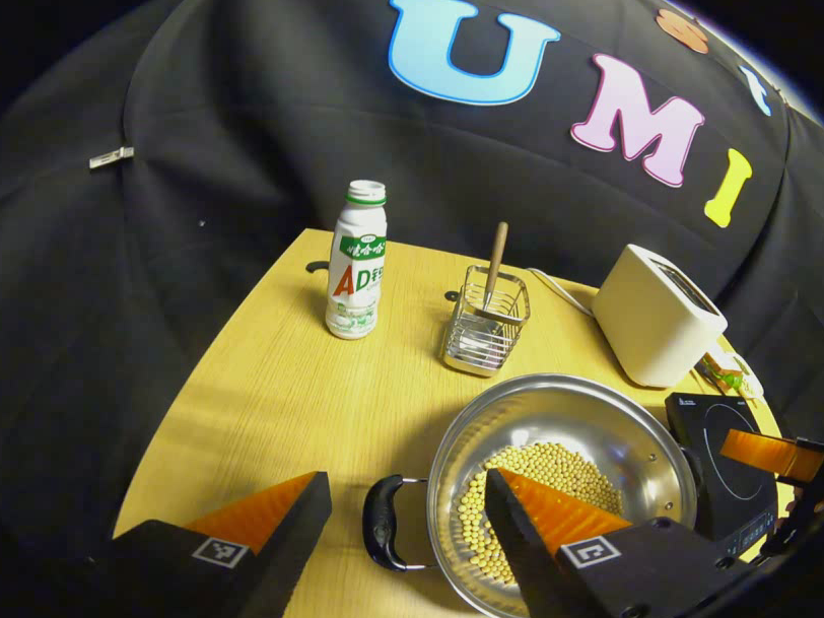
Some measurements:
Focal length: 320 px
Would a small pan to the right move the white toaster closer to the edge of the picture? -> no
If this photo were placed immediately to the right of another photo, would the white toaster be closer to the join than to this photo's outer edge? -> no
Were the two exactly the same model, which would appear tinier in this gripper's view, the black handle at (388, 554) or the white bottle at (355, 268)? -> the white bottle
If a robot cleared objects in order of distance from the camera, nearest first, would the black handle be cleared before the white bottle at (355, 268)? -> yes
